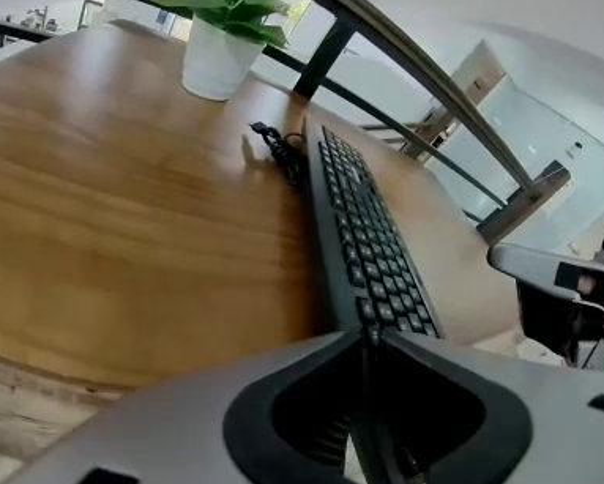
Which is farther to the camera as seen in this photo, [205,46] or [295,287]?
[205,46]

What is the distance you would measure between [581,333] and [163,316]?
0.303m

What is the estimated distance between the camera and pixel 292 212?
253mm

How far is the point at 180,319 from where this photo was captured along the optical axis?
0.145 meters

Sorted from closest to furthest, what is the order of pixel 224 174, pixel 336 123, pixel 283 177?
pixel 224 174 < pixel 283 177 < pixel 336 123

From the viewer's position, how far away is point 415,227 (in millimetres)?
374

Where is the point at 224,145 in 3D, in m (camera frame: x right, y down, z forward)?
(-0.094, -0.108, 0.271)

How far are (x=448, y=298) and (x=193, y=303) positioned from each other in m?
0.296

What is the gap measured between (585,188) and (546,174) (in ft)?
7.298

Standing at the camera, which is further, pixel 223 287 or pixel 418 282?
pixel 418 282

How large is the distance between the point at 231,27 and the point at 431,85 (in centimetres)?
64.6

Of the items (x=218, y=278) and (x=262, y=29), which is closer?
(x=218, y=278)

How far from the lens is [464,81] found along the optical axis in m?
2.609

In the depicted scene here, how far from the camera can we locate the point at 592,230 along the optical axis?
1.638m

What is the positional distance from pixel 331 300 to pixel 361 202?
0.146m

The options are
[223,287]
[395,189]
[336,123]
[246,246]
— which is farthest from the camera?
[336,123]

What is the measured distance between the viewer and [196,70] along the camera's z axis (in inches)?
10.84

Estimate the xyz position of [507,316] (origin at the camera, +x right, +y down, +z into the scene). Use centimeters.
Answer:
(35.9, 15.0, 32.1)

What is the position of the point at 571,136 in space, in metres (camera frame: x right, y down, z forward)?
(3.815, -1.513, 1.791)

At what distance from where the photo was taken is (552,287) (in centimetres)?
10.7

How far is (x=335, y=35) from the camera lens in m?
0.473

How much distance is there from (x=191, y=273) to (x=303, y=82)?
0.602 meters

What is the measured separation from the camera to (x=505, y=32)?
1343mm
